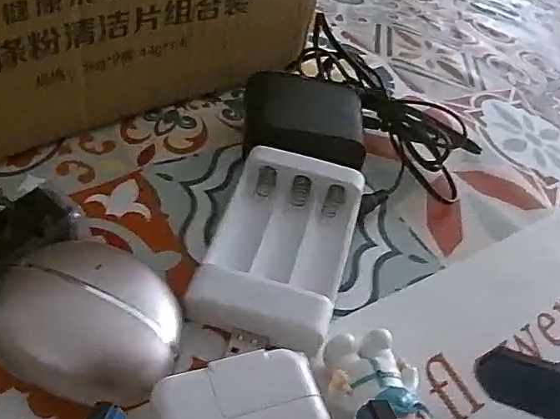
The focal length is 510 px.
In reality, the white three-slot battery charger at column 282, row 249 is 0.047 m wide.
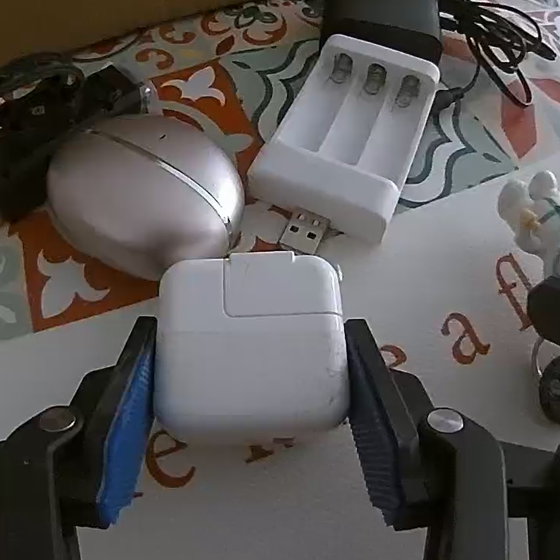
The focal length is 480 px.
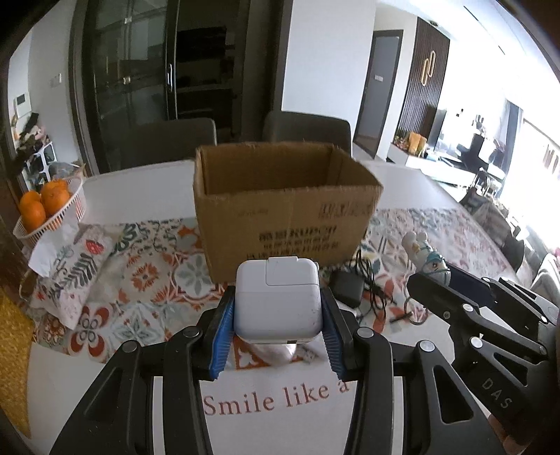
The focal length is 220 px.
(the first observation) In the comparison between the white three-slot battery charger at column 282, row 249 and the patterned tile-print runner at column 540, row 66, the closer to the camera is the white three-slot battery charger.
